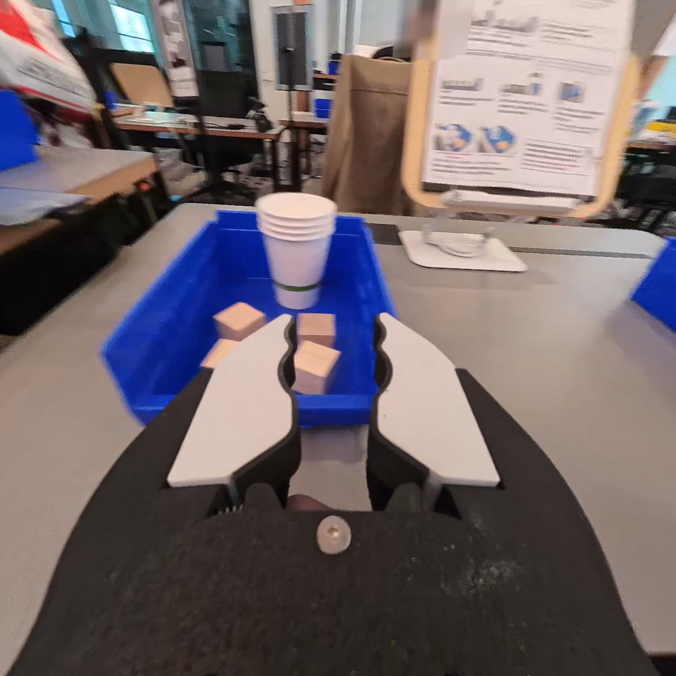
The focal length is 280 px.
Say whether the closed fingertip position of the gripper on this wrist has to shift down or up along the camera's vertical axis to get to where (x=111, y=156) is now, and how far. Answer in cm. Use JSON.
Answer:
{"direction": "up", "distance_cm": 37.1}

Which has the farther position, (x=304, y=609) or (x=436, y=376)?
(x=436, y=376)

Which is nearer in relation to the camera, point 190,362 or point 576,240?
point 190,362

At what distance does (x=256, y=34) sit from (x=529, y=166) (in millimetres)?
5857

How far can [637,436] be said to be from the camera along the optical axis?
0.289 metres

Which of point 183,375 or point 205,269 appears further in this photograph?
point 205,269

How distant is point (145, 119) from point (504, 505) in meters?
2.907

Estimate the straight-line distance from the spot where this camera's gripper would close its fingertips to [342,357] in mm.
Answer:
202

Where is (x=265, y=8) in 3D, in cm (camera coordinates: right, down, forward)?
(-103.4, -470.7, 405.3)

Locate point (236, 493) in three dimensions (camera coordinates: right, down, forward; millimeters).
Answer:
(-23, 35, 63)

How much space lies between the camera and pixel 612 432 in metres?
0.290

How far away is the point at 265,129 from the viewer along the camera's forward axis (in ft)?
6.611

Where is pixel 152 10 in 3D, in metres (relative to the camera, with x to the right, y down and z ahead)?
(-0.562, -0.992, 0.858)

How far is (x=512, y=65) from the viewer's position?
0.403 m

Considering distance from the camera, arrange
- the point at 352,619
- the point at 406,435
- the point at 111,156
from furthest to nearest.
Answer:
1. the point at 111,156
2. the point at 406,435
3. the point at 352,619

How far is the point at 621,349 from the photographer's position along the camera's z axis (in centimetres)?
39.0

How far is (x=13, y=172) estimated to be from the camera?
472 millimetres

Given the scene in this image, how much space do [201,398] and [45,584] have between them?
8.80 inches

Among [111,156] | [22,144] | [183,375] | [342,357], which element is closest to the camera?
[183,375]

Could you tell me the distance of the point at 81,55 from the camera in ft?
3.153

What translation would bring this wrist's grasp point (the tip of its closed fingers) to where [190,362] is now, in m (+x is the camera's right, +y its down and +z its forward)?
(-0.155, 0.036, 0.158)

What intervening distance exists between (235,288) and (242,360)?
1.211ft

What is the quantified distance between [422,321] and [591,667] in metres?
0.388

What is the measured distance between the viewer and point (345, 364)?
1.100 ft

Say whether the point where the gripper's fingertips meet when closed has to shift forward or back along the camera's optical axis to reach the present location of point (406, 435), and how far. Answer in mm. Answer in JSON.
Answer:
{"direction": "back", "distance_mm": 72}

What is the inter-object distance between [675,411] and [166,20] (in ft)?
4.751

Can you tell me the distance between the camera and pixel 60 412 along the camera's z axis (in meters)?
0.266
